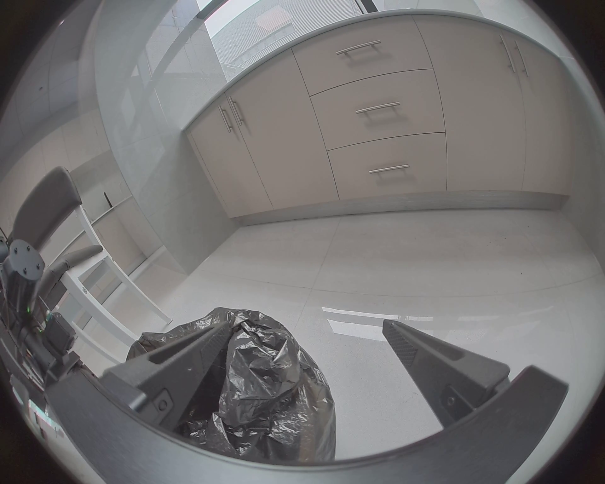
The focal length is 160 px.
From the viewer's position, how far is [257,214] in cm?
104.8

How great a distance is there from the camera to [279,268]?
640 millimetres

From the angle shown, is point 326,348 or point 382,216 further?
point 382,216

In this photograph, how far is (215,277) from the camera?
2.424 feet

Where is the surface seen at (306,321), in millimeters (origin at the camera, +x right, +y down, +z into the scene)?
(11, 212, 412)

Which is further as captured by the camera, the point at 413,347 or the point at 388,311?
the point at 388,311

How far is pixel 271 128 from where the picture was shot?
0.616 metres

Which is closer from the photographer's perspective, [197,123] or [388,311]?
[388,311]

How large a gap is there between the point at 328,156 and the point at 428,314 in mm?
630

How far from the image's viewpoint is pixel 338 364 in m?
0.295

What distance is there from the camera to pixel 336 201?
0.775 m

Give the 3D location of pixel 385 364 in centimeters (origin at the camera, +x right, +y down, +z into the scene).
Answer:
(16.9, 24.8, 26.1)

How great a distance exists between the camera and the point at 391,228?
613 mm

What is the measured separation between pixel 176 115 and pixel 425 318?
1466 millimetres

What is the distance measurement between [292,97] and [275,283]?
2.347 ft

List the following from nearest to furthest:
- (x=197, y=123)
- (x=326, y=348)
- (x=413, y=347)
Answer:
(x=413, y=347) < (x=326, y=348) < (x=197, y=123)

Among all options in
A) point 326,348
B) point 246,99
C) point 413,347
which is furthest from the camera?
point 246,99

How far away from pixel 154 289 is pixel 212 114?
115.5 centimetres

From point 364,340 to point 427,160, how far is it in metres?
0.620

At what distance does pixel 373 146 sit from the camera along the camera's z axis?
20.40 inches

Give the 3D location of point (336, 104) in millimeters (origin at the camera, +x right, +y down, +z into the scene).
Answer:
(122, -493, 473)

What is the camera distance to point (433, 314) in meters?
0.299

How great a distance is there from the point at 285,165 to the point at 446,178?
67.7 cm
